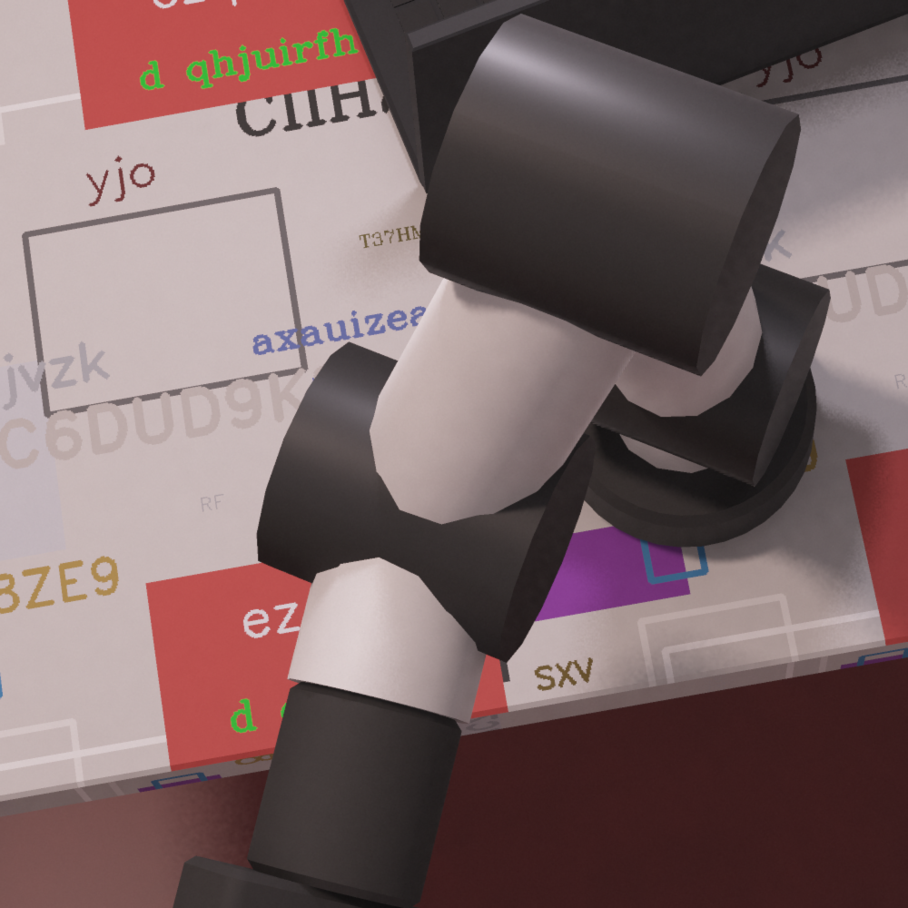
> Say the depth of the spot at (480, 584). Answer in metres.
0.97
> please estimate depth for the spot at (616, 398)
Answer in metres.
1.15
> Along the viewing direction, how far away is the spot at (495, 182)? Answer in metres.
0.86
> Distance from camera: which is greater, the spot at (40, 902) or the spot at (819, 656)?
spot at (40, 902)
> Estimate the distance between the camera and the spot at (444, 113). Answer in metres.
1.21
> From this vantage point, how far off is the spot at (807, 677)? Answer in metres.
1.99
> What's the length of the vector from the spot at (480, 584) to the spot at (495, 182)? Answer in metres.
0.16
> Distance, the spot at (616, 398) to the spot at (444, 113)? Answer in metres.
0.15
